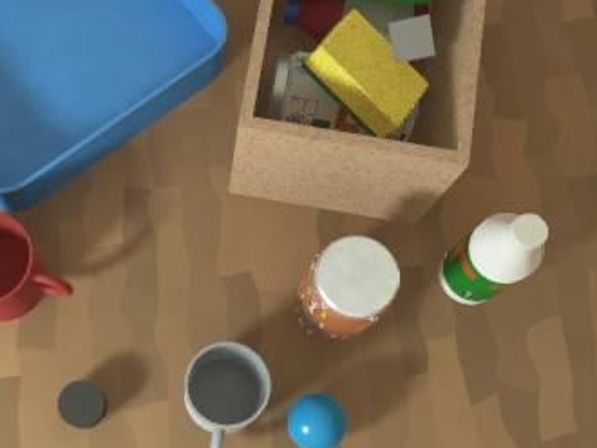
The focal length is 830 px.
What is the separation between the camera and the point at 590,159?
941 mm

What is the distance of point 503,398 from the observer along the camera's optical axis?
85.0 centimetres

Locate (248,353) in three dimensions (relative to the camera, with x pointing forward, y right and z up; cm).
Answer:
(74.3, -4.5, -11.7)

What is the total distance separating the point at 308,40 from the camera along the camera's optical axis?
0.94 metres

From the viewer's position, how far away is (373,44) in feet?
2.59

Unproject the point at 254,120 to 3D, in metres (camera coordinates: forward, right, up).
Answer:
(0.721, -0.039, 0.090)

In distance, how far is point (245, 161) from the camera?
79.0cm

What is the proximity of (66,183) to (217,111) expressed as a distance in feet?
0.60

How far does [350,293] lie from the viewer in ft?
2.38

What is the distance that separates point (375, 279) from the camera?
73.2cm

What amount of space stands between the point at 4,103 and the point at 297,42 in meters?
0.33

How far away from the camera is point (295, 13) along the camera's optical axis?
901 millimetres

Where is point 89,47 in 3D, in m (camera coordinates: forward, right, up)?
(0.904, -0.230, 0.195)

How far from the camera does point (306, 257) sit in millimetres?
867
